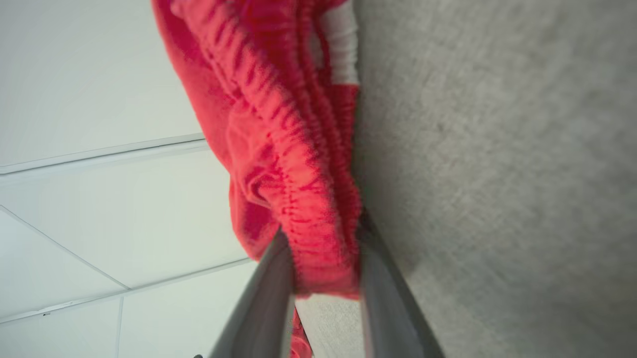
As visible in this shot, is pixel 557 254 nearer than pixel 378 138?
Yes

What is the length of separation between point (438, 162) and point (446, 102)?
0.048 feet

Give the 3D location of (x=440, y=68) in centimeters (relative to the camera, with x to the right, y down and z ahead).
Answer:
(2.6, -2.4, 5.2)

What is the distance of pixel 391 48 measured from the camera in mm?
61

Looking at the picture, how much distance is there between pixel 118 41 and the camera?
19.28 inches

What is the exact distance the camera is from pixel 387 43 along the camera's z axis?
61mm

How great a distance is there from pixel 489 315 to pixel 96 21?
71.4cm

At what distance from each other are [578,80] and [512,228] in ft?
0.098

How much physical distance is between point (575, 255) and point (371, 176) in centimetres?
5.5

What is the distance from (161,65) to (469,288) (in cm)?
69.5

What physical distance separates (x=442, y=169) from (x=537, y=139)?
21 millimetres

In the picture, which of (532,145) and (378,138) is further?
(378,138)

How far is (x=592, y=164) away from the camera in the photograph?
0.115ft

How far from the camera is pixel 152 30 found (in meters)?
0.512

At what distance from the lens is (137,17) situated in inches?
19.20

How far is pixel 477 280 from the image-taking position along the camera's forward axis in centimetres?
6.3

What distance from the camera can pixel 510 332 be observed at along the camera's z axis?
5.9 cm

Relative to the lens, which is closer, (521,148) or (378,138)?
(521,148)

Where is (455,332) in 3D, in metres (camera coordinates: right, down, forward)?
(0.043, 0.049, 0.077)

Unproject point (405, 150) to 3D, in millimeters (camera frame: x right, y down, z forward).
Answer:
(24, -8, 70)

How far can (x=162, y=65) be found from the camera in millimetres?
557
